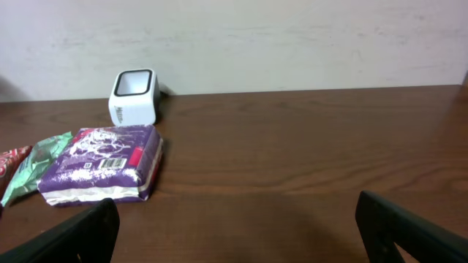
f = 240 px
Query: Suppose the mint-green packet at <46, 150> is slid to the right in the camera's view while the gripper stays still. Relative to the gripper, is the mint-green packet at <46, 150> moving toward it or away from it?
Result: Toward it
Query: Pushing the mint-green packet at <46, 150> leftward: does that bring it nearer the image centre?
Result: No
